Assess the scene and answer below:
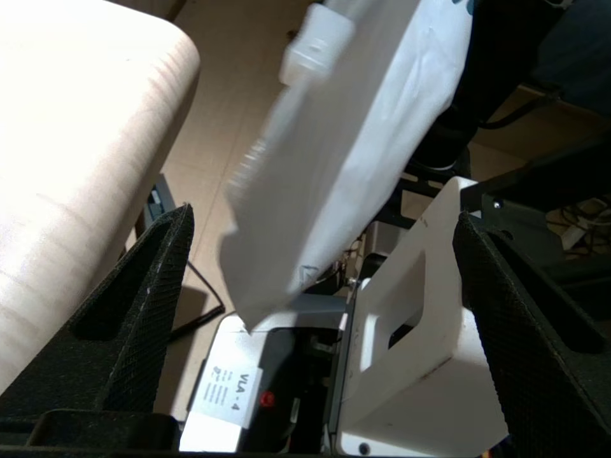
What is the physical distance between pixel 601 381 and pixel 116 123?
1.083ft

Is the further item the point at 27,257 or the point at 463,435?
the point at 463,435

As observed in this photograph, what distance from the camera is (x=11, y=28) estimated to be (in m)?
0.330

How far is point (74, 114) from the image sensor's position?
0.303 metres

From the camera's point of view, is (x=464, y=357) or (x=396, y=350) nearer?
(x=464, y=357)

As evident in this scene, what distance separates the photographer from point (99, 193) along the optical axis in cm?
28.4

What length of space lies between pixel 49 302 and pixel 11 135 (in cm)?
12.7

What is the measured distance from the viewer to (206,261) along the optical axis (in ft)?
3.336

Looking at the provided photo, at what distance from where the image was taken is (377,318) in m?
0.428

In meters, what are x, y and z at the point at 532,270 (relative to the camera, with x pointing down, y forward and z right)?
(0.009, 0.095, 0.051)

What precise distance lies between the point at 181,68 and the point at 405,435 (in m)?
0.376

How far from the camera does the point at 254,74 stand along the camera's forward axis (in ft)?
4.644

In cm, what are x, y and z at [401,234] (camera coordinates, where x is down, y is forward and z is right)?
(0.7, 54.3, 12.3)

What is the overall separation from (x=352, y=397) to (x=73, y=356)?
358 millimetres

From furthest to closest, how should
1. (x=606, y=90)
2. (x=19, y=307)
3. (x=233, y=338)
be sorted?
(x=606, y=90)
(x=233, y=338)
(x=19, y=307)

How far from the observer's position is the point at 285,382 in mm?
728

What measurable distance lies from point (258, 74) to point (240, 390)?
1095 millimetres

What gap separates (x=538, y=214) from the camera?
0.271 m

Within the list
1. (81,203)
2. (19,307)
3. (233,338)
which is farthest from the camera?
(233,338)

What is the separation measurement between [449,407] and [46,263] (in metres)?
0.274

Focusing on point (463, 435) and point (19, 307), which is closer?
point (19, 307)

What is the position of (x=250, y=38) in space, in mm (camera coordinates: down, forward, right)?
(-692, 1505, -201)

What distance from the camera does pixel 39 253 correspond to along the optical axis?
0.243 meters
